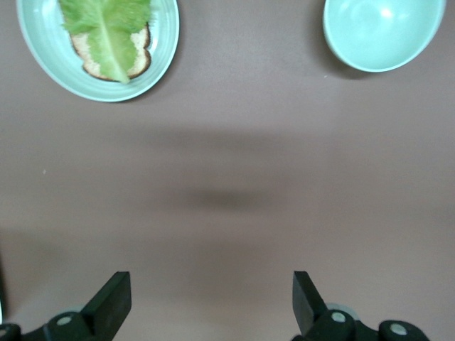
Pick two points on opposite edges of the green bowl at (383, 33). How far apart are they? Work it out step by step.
Real span ~ 12.5 cm
Edges: (325, 36), (434, 36)
Apparent span = 434 - 325 = 109 px
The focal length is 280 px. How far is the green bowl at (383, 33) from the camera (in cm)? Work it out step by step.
Distance from the camera = focal length * real span / apparent span = 280 * 12.5 / 109 = 32.1 cm
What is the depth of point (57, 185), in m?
0.433
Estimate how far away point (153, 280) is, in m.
0.482
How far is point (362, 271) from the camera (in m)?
0.473
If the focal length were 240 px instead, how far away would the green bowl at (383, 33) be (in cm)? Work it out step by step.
Distance from the camera = focal length * real span / apparent span = 240 * 12.5 / 109 = 27.5 cm
